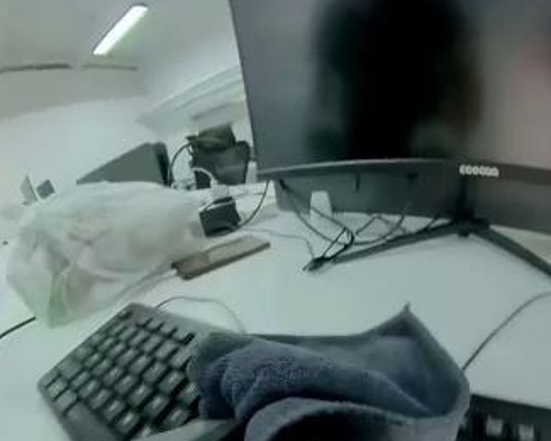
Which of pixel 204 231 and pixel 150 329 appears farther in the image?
pixel 204 231

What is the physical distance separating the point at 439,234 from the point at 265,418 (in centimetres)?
36.8

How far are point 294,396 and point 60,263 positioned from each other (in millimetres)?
367

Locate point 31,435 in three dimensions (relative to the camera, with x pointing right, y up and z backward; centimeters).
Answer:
(-19.5, -15.5, -10.1)

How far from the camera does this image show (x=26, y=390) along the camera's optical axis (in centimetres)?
14.7

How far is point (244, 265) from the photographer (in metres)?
0.364

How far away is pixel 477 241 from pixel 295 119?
1.007 feet

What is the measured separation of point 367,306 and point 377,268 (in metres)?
0.078

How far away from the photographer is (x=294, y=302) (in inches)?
9.90

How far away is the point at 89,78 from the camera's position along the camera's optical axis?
3.714 metres

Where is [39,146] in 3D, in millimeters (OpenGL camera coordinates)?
(-3448, 1350, -3074)

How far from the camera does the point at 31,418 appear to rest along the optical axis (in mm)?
117

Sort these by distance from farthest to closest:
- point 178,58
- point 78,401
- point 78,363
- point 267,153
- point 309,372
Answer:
point 178,58 > point 267,153 > point 78,363 > point 78,401 > point 309,372

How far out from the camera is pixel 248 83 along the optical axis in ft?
1.292

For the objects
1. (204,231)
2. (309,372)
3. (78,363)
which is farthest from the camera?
(204,231)

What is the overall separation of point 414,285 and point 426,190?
0.706 feet

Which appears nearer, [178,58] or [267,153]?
[267,153]

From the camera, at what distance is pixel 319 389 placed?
79mm

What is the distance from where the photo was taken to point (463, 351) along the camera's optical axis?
6.12 inches

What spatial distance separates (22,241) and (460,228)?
0.624 m

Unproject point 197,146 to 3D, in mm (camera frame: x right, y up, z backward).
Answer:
(-583, 581, -1957)

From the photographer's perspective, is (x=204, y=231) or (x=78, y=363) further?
(x=204, y=231)

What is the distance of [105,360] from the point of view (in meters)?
0.161
